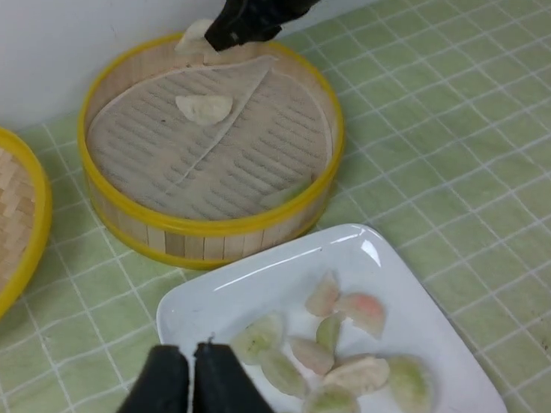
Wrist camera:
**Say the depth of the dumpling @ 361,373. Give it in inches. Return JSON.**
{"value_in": 21.7}

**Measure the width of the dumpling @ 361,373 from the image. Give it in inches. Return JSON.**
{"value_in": 1.6}

